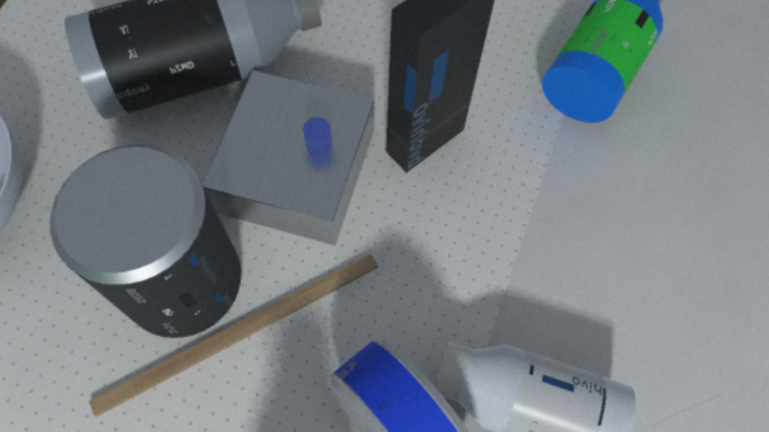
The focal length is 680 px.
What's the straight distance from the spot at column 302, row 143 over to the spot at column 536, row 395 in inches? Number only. 7.9
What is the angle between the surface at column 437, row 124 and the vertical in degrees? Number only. 0
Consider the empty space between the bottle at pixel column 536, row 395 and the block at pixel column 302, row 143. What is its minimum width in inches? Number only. 3.7
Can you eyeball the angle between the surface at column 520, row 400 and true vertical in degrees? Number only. 69
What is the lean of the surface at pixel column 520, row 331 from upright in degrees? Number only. 90
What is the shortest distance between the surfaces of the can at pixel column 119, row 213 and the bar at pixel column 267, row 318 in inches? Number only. 0.2
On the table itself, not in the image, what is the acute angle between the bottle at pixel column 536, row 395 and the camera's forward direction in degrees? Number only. 74
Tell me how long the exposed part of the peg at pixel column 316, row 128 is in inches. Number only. 0.7
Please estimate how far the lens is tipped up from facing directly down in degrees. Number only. 24
